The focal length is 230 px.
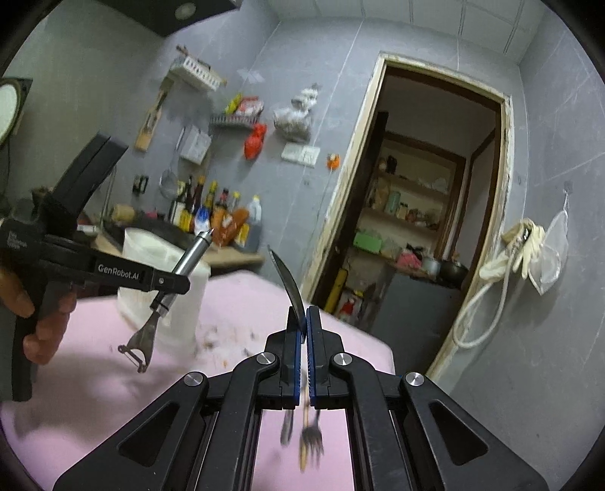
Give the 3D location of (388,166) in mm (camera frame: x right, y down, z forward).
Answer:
(871, -844, 2064)

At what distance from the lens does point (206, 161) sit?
45.56 inches

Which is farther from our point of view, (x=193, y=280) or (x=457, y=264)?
(x=457, y=264)

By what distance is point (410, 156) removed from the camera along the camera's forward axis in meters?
2.015

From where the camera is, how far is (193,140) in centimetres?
95.1

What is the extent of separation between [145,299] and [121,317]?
8.4 centimetres

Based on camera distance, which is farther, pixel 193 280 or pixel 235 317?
pixel 235 317

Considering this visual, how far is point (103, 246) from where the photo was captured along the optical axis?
0.474 m

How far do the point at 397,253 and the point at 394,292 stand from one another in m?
0.907

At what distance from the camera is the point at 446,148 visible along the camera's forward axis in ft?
5.805

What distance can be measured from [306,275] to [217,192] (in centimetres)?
63.8

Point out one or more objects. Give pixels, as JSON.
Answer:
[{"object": "spoon", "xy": [288, 281]}]

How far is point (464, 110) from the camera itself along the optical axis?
1.212 meters

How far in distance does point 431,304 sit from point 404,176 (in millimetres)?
1381

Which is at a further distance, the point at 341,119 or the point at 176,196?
the point at 176,196

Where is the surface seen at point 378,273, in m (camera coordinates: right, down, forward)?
(0.751, 0.199, 2.142)

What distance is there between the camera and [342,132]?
36.94 inches

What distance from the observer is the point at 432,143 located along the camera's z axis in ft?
5.981
